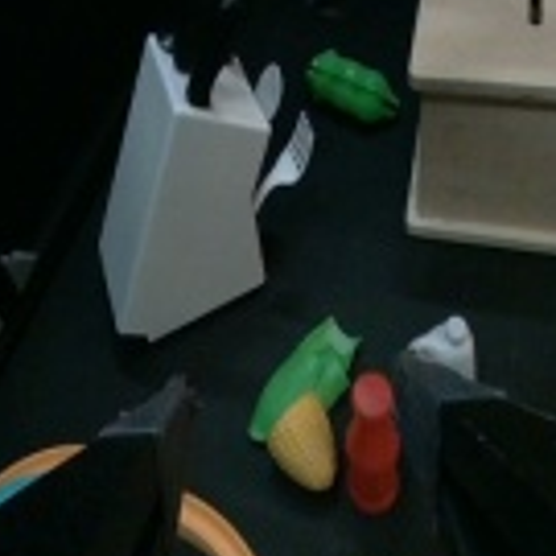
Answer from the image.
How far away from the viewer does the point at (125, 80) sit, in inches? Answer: Roughly 23.6 inches from the viewpoint.
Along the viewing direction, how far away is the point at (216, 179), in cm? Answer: Somewhere near 41.5 centimetres.
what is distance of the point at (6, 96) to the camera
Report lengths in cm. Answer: About 46.5 centimetres.
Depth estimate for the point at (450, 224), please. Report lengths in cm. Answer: Somewhere near 47.4 centimetres.
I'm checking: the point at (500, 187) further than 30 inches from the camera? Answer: no
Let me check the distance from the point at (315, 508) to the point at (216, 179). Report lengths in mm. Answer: Roughly 167 millimetres in a straight line.
